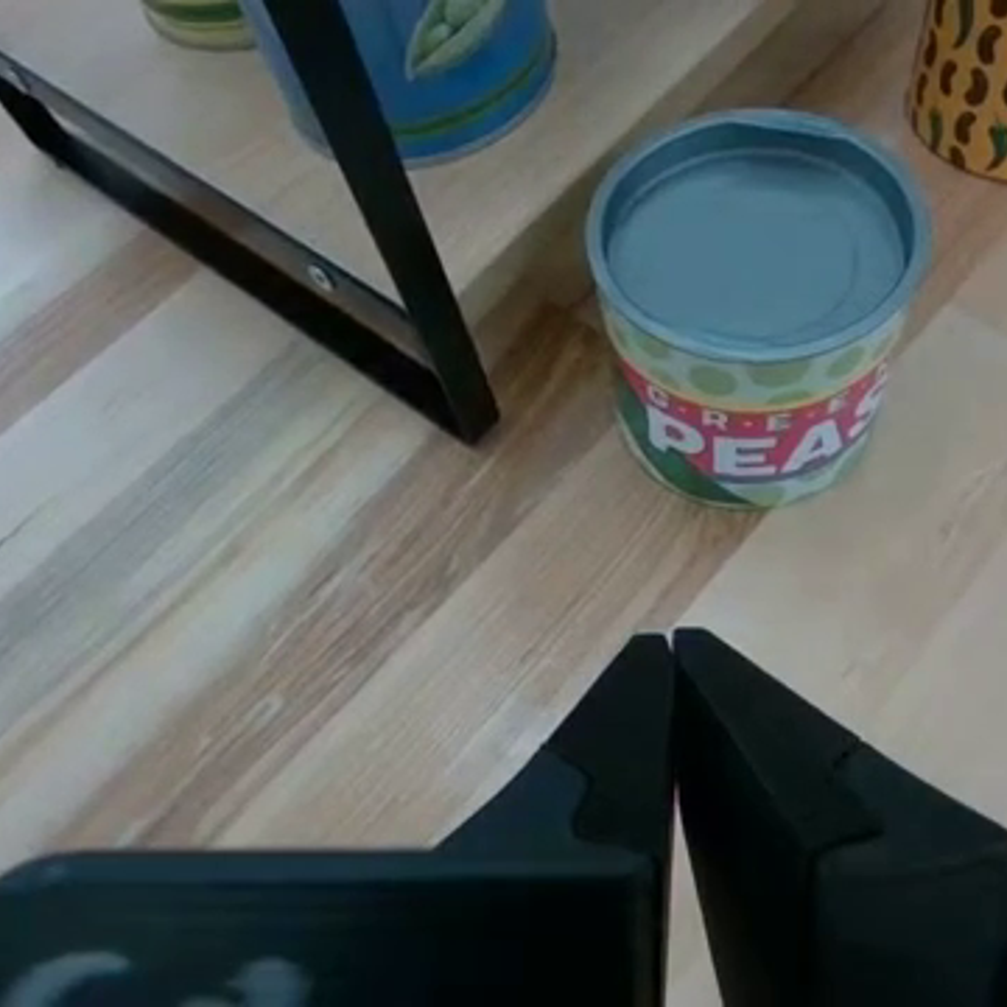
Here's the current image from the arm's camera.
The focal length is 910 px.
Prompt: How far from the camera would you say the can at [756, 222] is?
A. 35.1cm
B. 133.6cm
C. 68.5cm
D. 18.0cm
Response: D

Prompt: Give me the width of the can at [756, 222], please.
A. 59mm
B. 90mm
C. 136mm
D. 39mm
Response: A

